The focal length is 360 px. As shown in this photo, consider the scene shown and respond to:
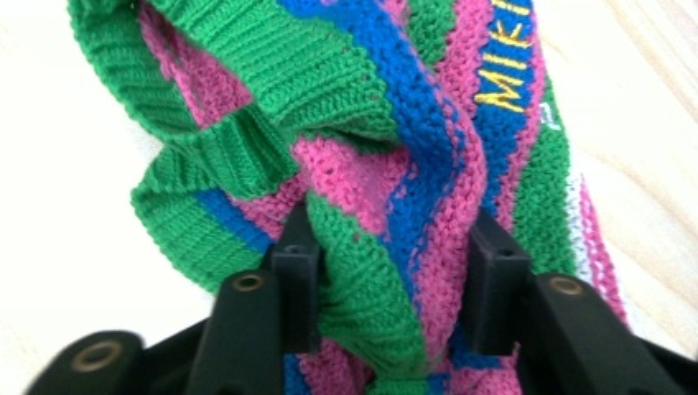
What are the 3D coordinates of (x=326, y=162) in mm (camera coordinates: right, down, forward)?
(-5, -8, 78)

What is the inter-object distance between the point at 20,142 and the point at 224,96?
0.236 feet

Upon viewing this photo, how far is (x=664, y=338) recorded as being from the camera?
0.374 ft

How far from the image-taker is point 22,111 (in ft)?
0.37

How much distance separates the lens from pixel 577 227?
9.3 centimetres

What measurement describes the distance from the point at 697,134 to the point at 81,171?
0.20 metres

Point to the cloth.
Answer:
[371, 106]

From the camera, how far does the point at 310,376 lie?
8.5 centimetres

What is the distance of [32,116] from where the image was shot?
11.1 centimetres

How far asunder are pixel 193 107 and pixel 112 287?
0.197 feet

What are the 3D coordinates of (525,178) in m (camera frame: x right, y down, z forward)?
(0.046, -0.005, 0.092)

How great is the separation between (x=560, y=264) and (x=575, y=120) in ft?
0.19

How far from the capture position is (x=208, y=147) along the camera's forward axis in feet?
0.29

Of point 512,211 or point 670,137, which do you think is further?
point 670,137

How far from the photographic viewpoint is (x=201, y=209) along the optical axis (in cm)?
9.1

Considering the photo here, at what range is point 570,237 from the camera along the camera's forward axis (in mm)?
92

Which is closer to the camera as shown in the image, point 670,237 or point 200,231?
point 200,231
